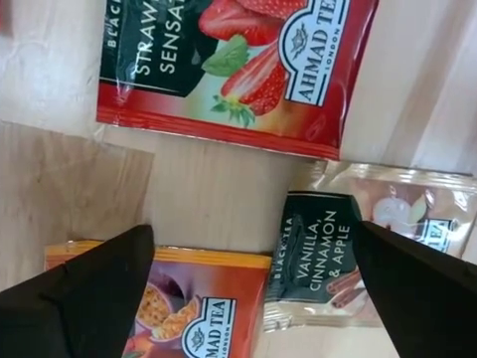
The red strawberry sachet @ (231, 71) — how much sideways and how much up or down to line up in cm? Say it as you would aloud.
Answer:
One centimetre to the left, then five centimetres up
